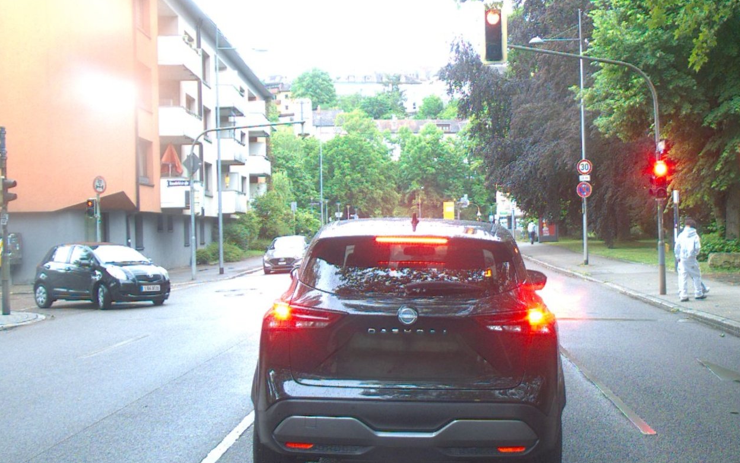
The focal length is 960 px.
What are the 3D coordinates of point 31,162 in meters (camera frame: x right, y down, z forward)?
(-11.67, -2.25, 34.34)

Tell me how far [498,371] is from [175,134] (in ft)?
118

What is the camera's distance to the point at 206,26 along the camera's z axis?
50.0 meters

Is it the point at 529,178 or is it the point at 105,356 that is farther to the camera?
the point at 529,178

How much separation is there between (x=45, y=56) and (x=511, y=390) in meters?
32.2

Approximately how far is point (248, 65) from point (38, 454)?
56.2m

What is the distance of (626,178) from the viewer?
5153 centimetres

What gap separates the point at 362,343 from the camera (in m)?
5.14

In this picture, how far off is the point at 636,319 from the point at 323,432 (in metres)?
13.3

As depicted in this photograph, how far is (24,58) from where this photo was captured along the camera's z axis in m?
34.3

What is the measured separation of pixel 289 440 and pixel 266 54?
35.9m

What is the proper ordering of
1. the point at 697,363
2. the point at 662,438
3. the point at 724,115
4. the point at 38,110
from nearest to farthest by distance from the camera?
the point at 662,438 → the point at 697,363 → the point at 724,115 → the point at 38,110

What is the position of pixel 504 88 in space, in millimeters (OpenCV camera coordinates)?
(8950, -9075, 63314)

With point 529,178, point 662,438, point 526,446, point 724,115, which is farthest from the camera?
point 529,178

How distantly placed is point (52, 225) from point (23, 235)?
102cm

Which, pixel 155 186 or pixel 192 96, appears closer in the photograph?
pixel 155 186

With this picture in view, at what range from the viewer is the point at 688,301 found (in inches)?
793

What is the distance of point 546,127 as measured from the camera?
2178 inches

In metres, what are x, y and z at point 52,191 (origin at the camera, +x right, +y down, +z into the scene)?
(-10.96, -1.32, 34.31)

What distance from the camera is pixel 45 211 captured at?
3430 centimetres

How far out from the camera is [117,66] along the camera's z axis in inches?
1348

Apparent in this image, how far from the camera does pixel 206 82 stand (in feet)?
169

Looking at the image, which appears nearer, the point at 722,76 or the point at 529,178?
the point at 722,76
